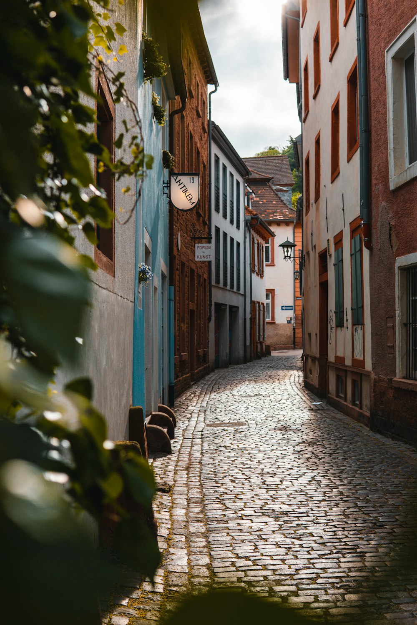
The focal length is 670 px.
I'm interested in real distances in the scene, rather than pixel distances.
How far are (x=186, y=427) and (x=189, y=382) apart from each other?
7.14m

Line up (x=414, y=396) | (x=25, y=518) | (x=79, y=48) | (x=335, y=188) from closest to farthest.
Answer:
(x=25, y=518), (x=79, y=48), (x=414, y=396), (x=335, y=188)

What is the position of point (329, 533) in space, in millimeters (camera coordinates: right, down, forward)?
(802, 1467, 4445)

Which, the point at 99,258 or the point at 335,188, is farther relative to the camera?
the point at 335,188

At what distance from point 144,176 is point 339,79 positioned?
40.2ft

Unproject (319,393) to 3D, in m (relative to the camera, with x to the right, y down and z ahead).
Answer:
(2.44, 1.78, 14.74)

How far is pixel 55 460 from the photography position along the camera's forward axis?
11.8 inches

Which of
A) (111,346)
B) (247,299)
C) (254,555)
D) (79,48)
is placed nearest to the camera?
(79,48)

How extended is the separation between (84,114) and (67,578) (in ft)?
1.33

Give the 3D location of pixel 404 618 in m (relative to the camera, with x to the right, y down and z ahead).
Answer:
(0.27, 0.42, 0.92)

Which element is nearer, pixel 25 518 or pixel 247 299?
pixel 25 518

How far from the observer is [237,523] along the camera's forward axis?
4.82 meters

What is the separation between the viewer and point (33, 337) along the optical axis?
260 mm

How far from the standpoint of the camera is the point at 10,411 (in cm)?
28

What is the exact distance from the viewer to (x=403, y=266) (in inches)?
332

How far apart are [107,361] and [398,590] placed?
4.71 meters

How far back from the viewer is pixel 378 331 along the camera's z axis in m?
9.52

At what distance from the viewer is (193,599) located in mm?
294

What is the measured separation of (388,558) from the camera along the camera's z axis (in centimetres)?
38

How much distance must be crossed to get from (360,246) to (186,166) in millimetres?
6385

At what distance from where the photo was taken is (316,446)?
26.6ft

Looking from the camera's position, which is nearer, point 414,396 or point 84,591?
point 84,591

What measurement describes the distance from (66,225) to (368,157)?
958 centimetres
